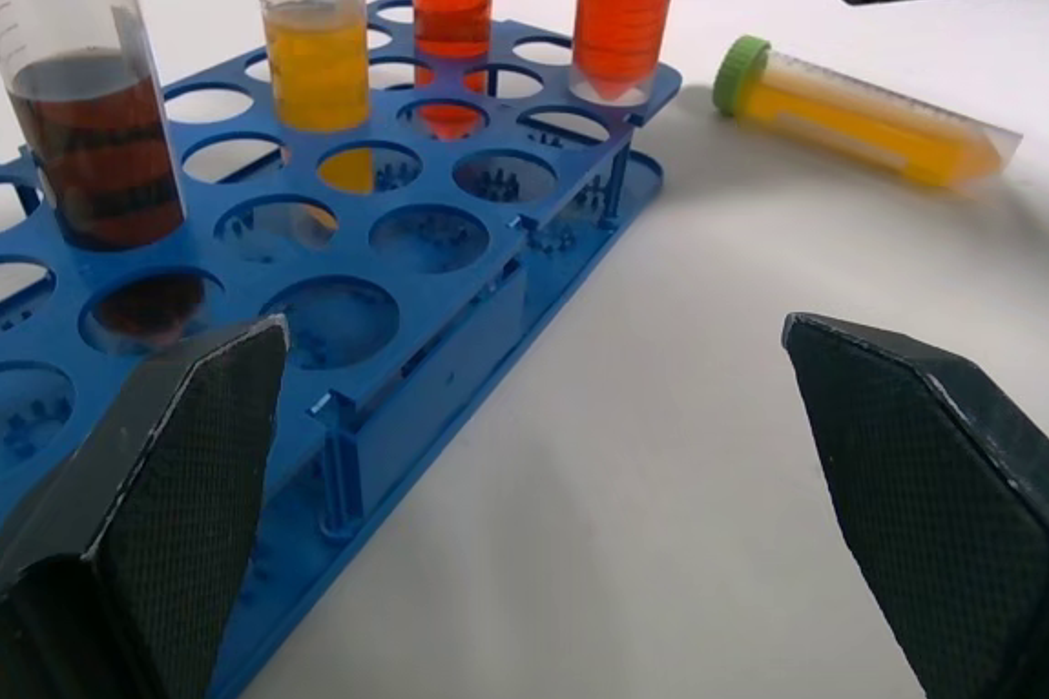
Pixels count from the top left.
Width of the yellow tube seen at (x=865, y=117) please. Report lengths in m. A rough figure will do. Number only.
0.03
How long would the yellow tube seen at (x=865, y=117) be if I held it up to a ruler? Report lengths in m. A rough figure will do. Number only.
0.11
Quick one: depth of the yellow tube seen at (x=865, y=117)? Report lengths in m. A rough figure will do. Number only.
0.29
